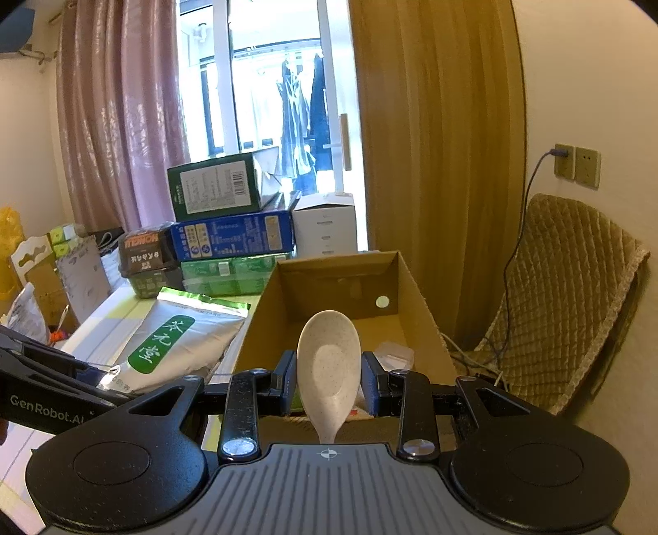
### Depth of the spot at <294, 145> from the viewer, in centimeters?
200.5 centimeters

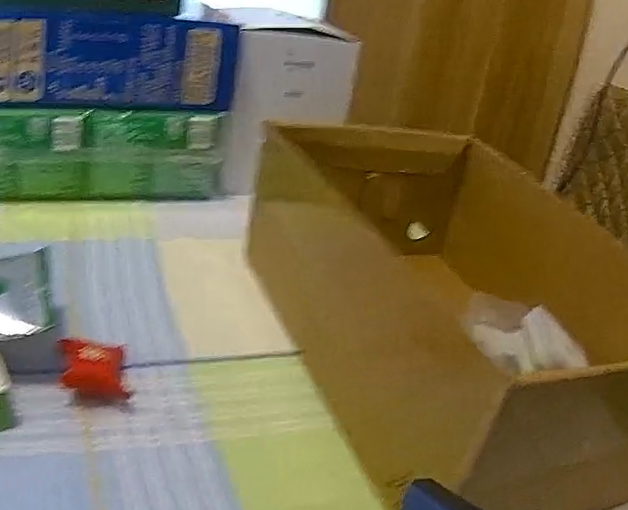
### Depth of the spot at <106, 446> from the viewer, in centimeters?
36.0 centimeters

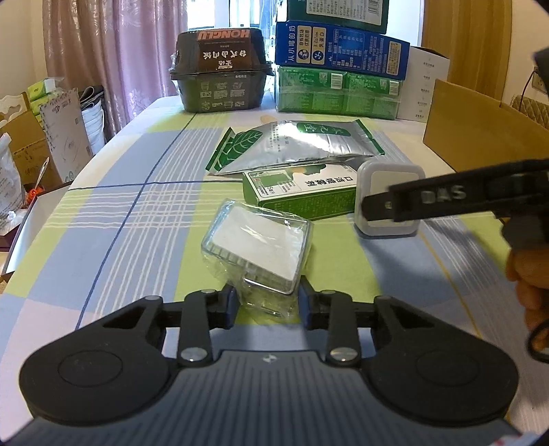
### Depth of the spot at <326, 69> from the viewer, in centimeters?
43.2 centimeters

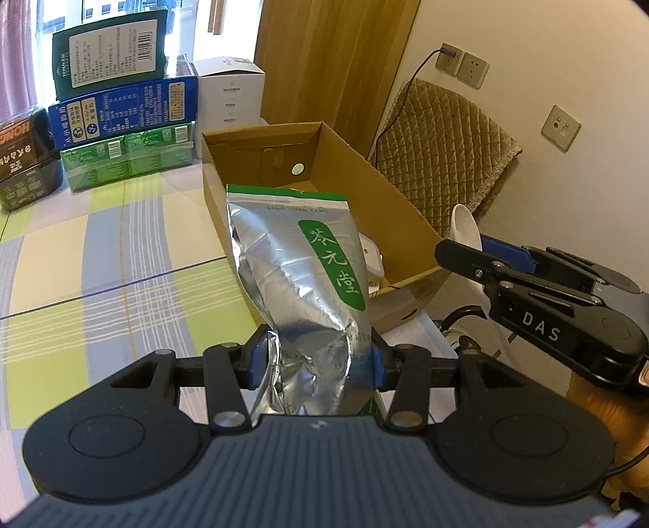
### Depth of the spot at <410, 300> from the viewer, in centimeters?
33.5 centimeters

